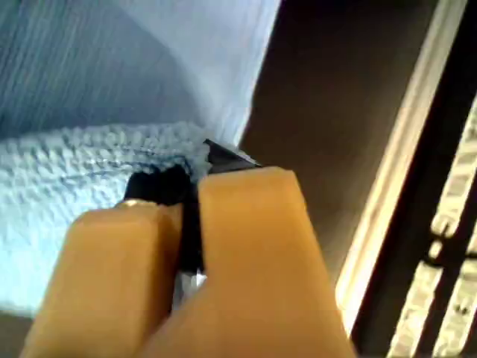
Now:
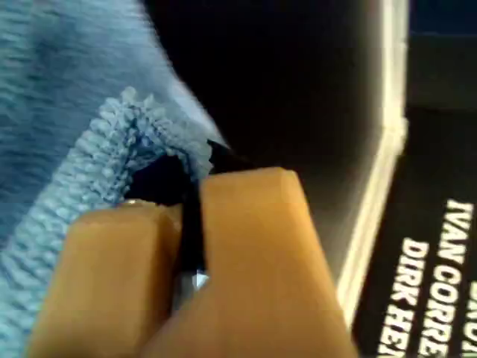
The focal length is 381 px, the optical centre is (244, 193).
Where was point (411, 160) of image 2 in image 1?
out of view
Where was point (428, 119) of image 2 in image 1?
out of view
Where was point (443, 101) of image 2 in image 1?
out of view
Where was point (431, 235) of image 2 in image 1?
out of view
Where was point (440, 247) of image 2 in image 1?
out of view
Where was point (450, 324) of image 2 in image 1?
out of view
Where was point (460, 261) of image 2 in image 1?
out of view
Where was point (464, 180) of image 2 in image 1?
out of view
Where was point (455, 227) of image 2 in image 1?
out of view
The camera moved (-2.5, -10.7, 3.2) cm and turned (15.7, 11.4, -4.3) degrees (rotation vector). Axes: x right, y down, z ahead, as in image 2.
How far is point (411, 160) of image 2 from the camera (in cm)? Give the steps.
Match in image 1: out of view, so can't triangulate
Estimated depth: about 55.2 cm
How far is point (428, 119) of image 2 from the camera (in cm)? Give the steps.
Match in image 1: out of view, so can't triangulate
Estimated depth: about 58.1 cm
